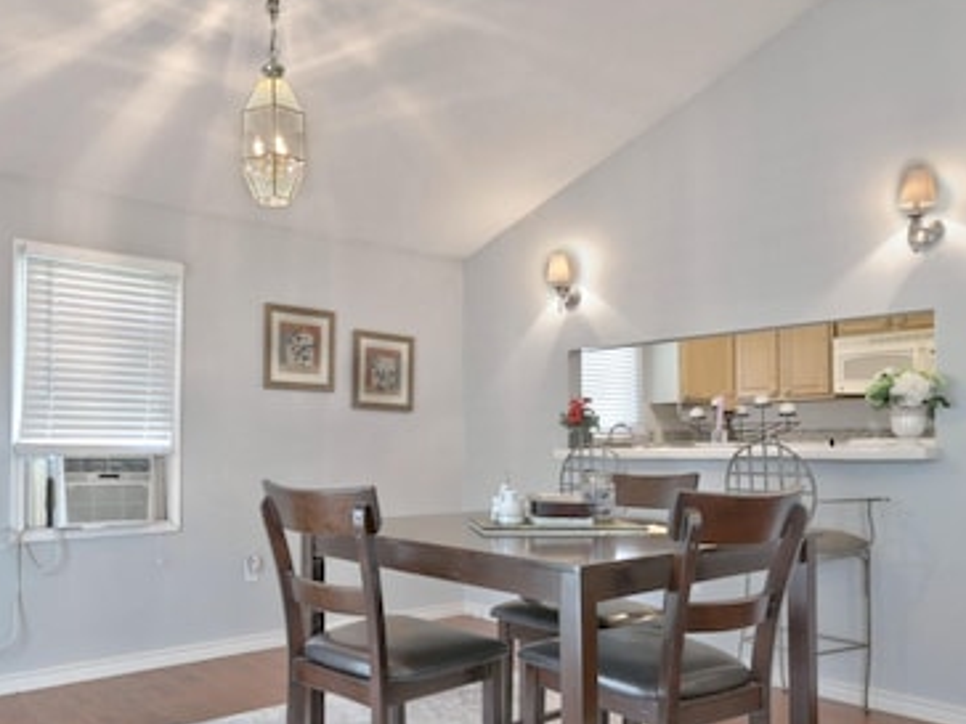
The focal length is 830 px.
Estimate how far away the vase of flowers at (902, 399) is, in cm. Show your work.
Endpoints: (864, 398), (948, 398)
Real size ≈ 33.6 cm
Size in the image = 948 - 864 = 84 px
Depth = focal length × real size / size in the image = 830 × 33.6 / 84 = 332.0 cm
